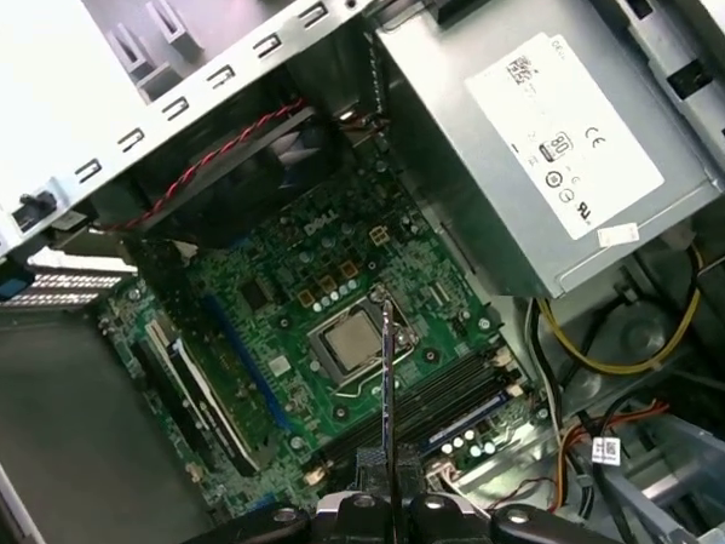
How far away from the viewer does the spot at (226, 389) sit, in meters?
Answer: 0.285 meters
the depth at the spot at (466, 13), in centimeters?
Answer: 19.9 centimeters
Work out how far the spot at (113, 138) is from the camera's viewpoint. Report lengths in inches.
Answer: 7.6 inches
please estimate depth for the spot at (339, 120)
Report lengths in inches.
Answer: 11.3 inches
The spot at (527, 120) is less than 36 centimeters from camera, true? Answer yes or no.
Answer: yes
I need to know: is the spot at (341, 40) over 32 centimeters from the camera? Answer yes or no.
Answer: no
